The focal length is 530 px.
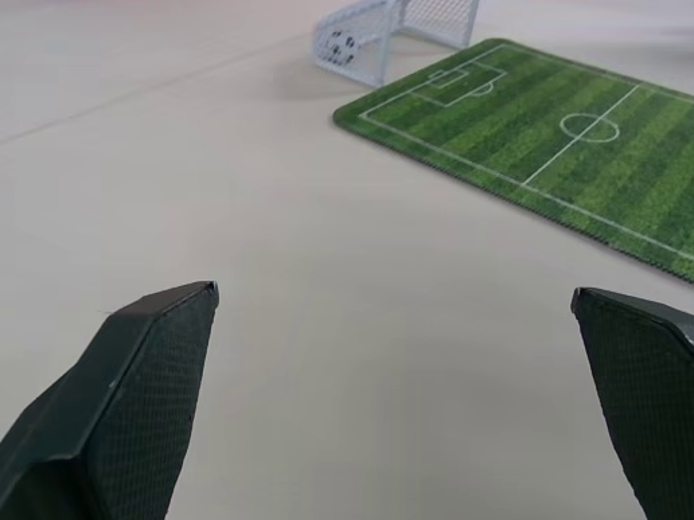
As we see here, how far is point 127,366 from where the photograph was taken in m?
0.066

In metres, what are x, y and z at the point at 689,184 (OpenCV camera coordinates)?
(0.174, -0.038, 0.265)

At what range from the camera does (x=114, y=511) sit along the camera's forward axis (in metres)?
0.061

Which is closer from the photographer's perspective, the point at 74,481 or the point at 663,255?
the point at 74,481

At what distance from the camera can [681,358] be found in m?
0.068

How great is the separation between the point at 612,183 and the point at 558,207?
4.2 cm

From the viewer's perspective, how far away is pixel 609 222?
238 mm

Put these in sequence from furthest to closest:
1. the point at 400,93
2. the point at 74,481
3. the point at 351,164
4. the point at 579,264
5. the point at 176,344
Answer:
the point at 400,93
the point at 351,164
the point at 579,264
the point at 176,344
the point at 74,481

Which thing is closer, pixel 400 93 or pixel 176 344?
pixel 176 344

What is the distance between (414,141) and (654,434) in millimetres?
235

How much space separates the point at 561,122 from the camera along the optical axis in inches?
12.38

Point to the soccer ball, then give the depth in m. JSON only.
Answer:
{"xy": [343, 42], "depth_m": 0.355}

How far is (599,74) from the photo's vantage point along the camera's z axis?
375 millimetres

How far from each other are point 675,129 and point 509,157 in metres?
0.118

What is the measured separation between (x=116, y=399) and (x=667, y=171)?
0.972ft

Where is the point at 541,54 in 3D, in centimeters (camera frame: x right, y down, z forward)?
(14.9, -15.8, 40.3)

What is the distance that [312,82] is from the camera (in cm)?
35.2

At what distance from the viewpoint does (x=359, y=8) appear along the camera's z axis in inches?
12.77
